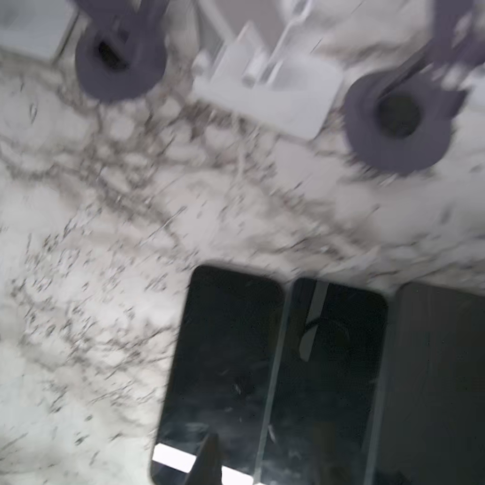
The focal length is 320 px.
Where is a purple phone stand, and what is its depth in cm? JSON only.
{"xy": [120, 52], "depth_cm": 22.8}
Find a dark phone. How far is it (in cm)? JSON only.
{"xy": [444, 373], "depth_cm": 20.7}
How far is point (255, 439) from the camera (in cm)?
21.8
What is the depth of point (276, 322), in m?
0.23
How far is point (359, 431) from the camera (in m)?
0.21
